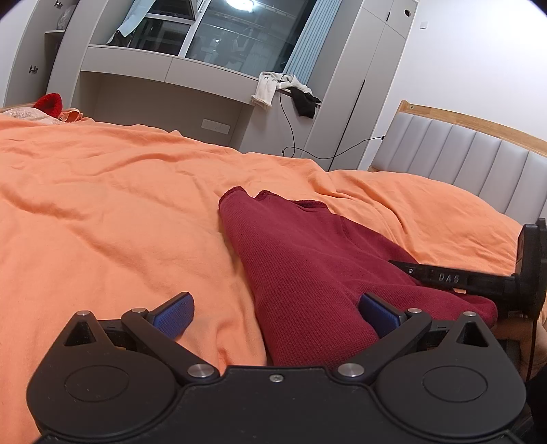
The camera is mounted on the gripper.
> Give a pixel on the orange bedsheet, and its distance along the optical axis in centimetres.
column 119, row 205, 21 centimetres
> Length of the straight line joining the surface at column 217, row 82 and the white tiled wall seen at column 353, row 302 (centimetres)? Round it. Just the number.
no white tiled wall in this image
> Which is the more distant of the surface at column 213, row 232 and the grey padded headboard seen at column 478, row 164?
grey padded headboard seen at column 478, row 164
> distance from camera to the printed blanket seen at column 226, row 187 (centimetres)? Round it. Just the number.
not in the image
